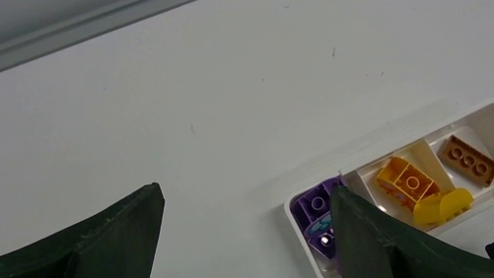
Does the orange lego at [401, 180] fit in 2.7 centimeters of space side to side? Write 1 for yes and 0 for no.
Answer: 0
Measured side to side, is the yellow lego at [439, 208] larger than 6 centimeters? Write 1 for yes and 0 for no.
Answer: 0
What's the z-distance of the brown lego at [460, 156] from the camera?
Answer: 44 centimeters
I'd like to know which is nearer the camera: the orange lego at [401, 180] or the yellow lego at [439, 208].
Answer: The yellow lego
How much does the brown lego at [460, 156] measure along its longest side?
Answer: 6 centimeters
